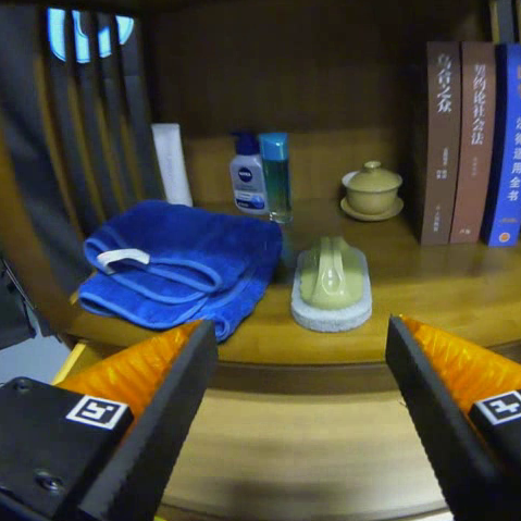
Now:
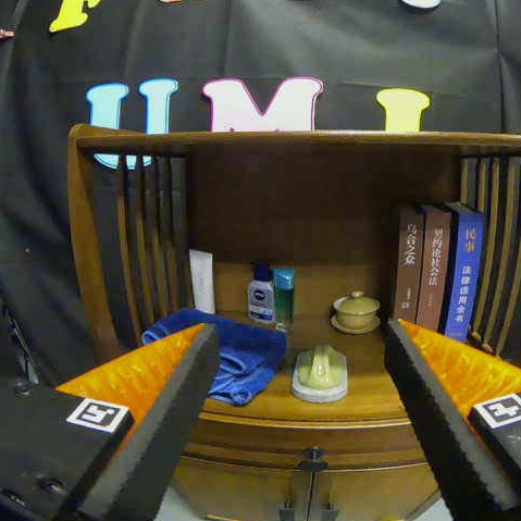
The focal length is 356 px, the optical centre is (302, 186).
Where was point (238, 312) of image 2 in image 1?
[222, 203]
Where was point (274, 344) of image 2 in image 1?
[265, 241]
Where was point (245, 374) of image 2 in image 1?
[222, 291]
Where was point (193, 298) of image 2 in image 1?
[161, 188]
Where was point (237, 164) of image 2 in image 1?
[207, 14]
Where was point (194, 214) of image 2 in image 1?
[157, 86]
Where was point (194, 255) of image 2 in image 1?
[157, 130]
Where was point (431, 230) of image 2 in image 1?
[470, 65]
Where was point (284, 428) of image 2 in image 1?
[283, 370]
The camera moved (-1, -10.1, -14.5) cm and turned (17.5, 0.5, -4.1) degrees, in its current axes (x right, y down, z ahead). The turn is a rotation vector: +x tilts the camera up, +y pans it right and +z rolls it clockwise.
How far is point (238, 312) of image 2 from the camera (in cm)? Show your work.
Match in image 1: (222, 203)
Lens distortion: too large to triangulate
Depth ~ 67.4 cm
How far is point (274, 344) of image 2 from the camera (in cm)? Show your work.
Match in image 1: (265, 241)
Lens distortion: too large to triangulate
Depth ~ 48.4 cm
